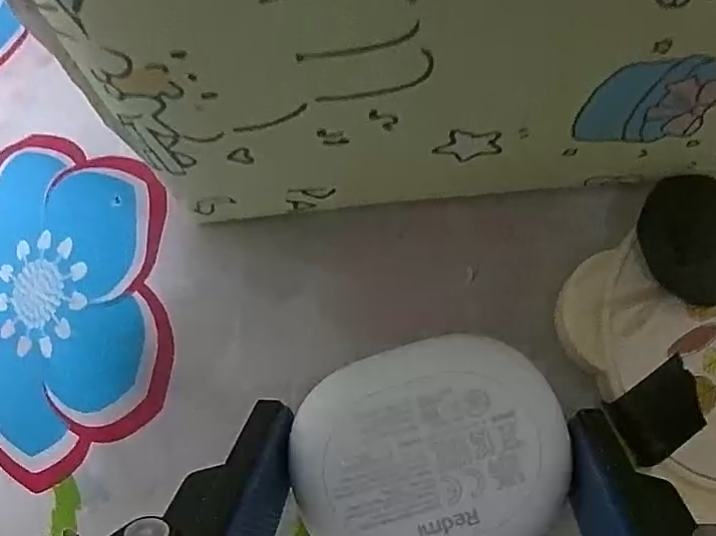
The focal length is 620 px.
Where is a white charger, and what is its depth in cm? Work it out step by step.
Pixel: (431, 451)
Edges: (296, 500), (565, 421)
Size in the image = √((565 - 296)² + (500 - 421)²) = 280 px
True size ≈ 5.0 cm
Distance = focal length × true size / size in the image = 620 × 5.0 / 280 = 11.1 cm
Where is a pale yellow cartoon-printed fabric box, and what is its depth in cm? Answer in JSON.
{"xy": [398, 26], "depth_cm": 7.7}
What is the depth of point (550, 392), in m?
0.11
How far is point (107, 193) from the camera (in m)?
0.15
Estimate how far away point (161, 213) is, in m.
0.15
